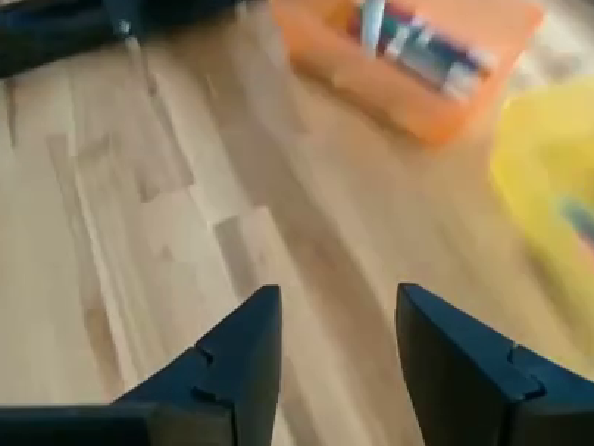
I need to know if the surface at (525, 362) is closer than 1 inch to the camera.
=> No
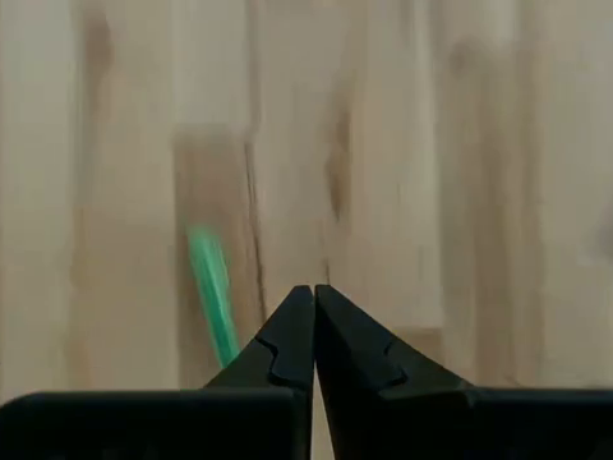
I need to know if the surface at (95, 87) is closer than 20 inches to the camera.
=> Yes
